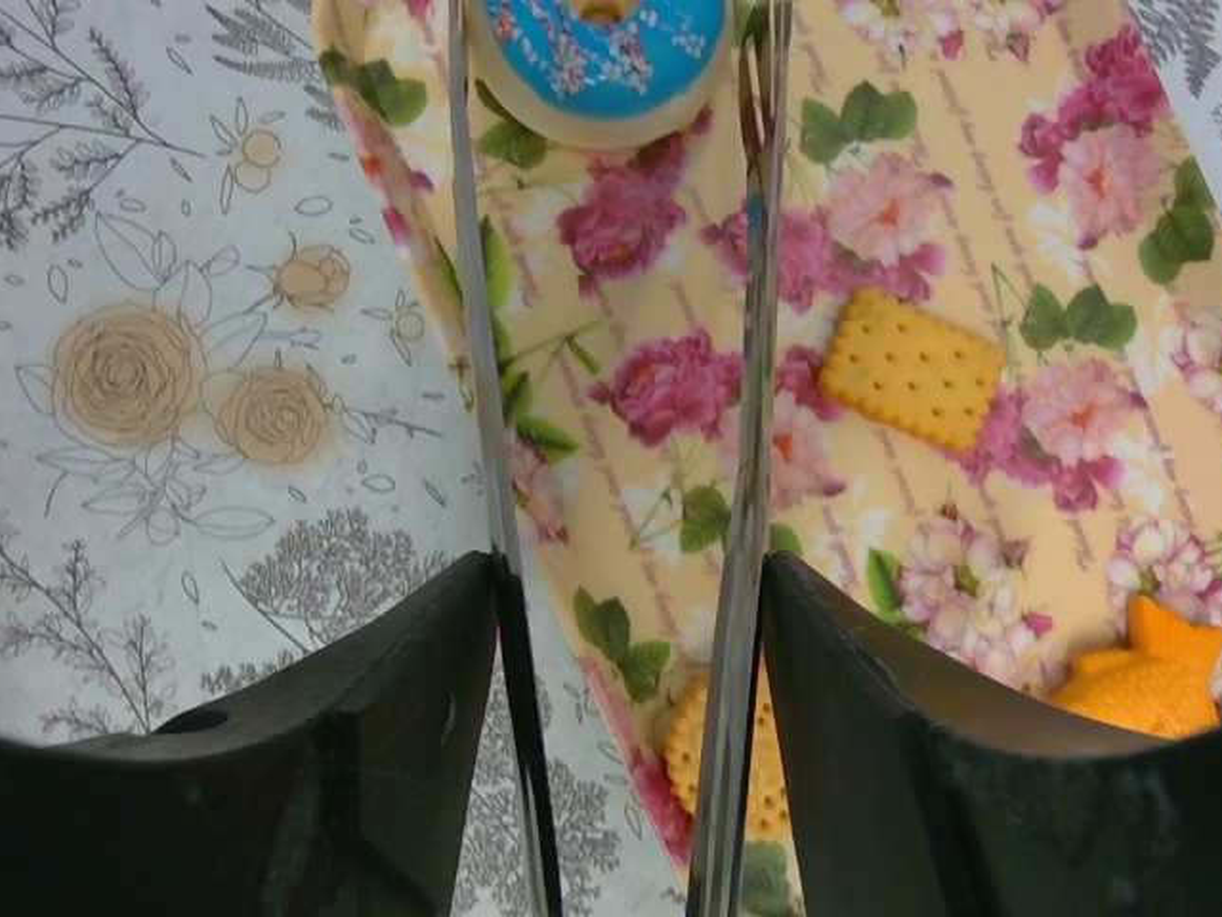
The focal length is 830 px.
Assuming the lens faces south, is the square biscuit at 911,367 west or east of the orange fish pastry at 1152,669?
Answer: east
A curtain drawn sideways across the camera's view hides the square biscuit at 911,367 sooner than the round biscuit at 678,755. Was it drawn from the right or left?
Answer: right
When adding a border on one side to centre the orange fish pastry at 1152,669, which side gets the border, right or left?
Answer: right
If you slide a sheet of paper down over the printed photo from its top edge, which of the orange fish pastry at 1152,669 or the square biscuit at 911,367 gets hidden first?
Answer: the square biscuit
